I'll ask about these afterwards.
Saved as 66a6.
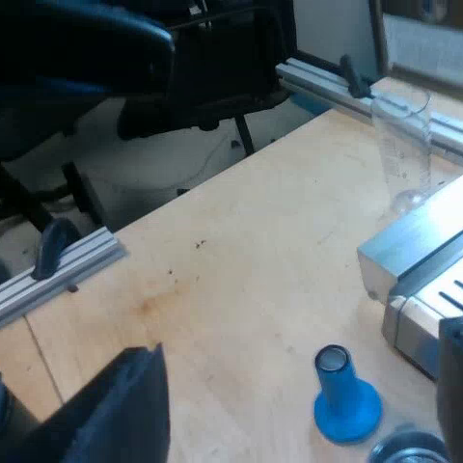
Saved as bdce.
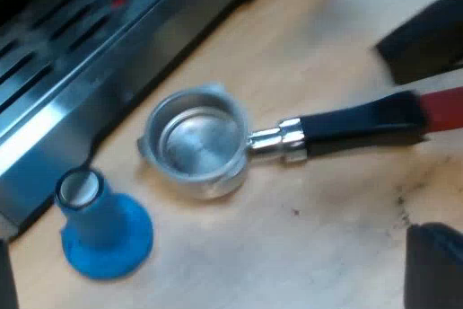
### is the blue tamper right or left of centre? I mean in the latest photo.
left

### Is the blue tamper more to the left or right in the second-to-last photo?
right

